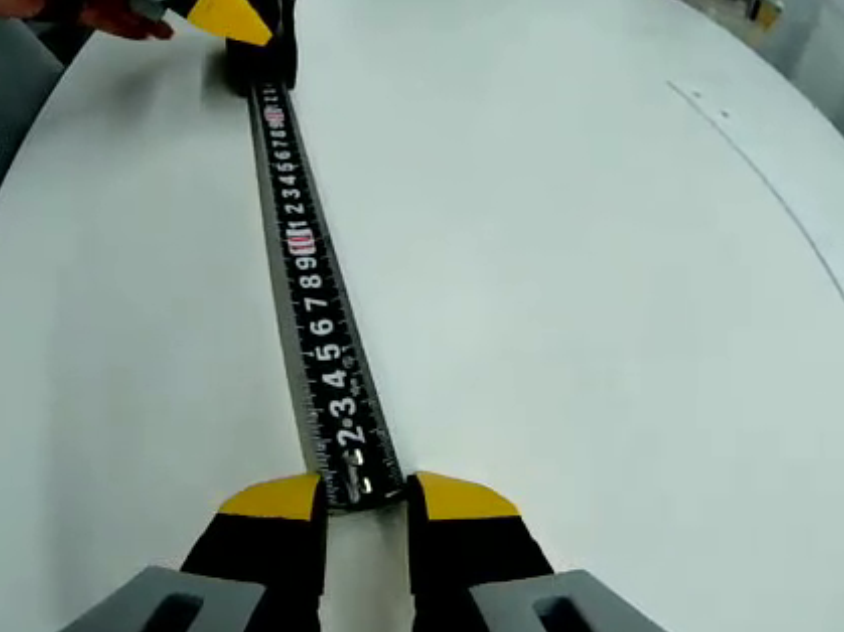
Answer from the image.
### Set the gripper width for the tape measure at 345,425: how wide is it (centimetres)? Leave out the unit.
2.6

